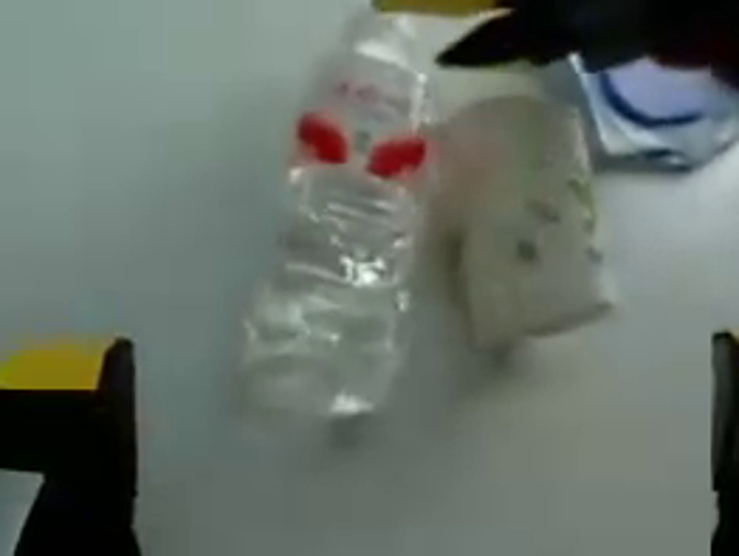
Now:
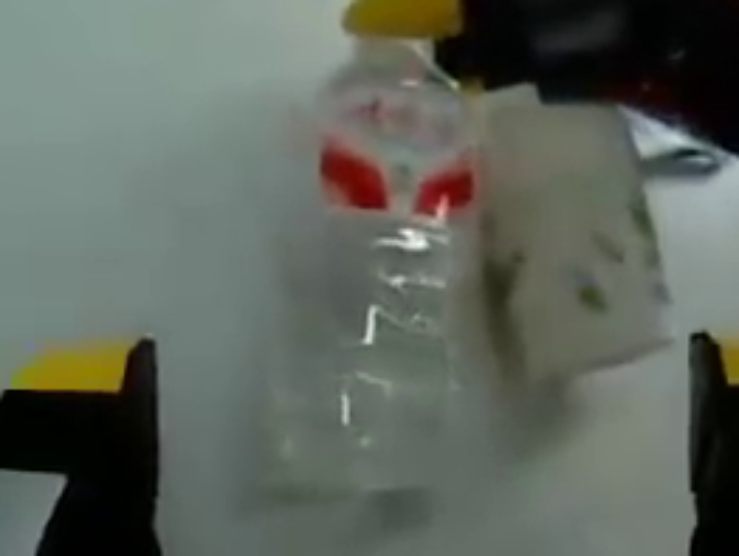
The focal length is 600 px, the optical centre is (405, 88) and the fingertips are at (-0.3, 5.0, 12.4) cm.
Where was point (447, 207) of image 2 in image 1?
[405, 174]
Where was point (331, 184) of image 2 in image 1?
[303, 149]
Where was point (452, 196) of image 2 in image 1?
[408, 163]
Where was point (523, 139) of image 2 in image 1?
[487, 129]
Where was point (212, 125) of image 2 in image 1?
[219, 113]
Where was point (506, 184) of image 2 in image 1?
[466, 165]
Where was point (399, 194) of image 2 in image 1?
[358, 155]
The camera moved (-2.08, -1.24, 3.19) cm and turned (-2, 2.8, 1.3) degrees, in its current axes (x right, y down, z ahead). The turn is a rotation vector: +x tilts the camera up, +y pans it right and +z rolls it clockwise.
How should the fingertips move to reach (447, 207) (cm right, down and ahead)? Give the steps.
In image 1: (405, 174)
Lens distortion: small
With the camera's turn undone = (405, 174) rotated by (2, -2.8, -1.3) degrees = (377, 153)
Disparity in x = 377 − 447 = -70 px
Pixels from centre = 377 − 405 = -28 px
Depth = (focal length × move right − pixels from centre × move ahead) / disparity = (600 × (-2.08) − (-28) × 3.19) / (-70) = (-1248 − (-89.32)) / (-70) = -1158.68 / (-70) = 16.6 cm
Right of the camera = (x − centre x) × depth / focal length = (447 − 405) × 16.6 / 600 = 1.2 cm
Down from the camera = (y − centre y) × depth / focal length = (207 − 88) × 16.6 / 600 = 3.3 cm
From the fingertips = (right, down, depth) − fingertips = (1.2, 3.3, 16.6) − (-0.3, 5.0, 12.4) = (1.5, -1.7, 4.2) cm
Between the fingers? no
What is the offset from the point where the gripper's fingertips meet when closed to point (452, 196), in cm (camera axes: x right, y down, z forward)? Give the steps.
In image 1: (408, 163)
Lens distortion: small
With the camera's turn undone = (408, 163) rotated by (2, -2.8, -1.3) degrees = (380, 142)
Disparity in x = 380 − 452 = -72 px
Pixels from centre = 380 − 405 = -25 px
Depth = (focal length × move right − pixels from centre × move ahead) / disparity = (600 × (-2.08) − (-25) × 3.19) / (-72) = (-1248 − (-79.75)) / (-72) = -1168.25 / (-72) = 16.2 cm
Right of the camera = (x − centre x) × depth / focal length = (452 − 405) × 16.2 / 600 = 1.3 cm
Down from the camera = (y − centre y) × depth / focal length = (196 − 88) × 16.2 / 600 = 2.9 cm
From the fingertips = (right, down, depth) − fingertips = (1.3, 2.9, 16.2) − (-0.3, 5.0, 12.4) = (1.6, -2.1, 3.8) cm
Between the fingers? no
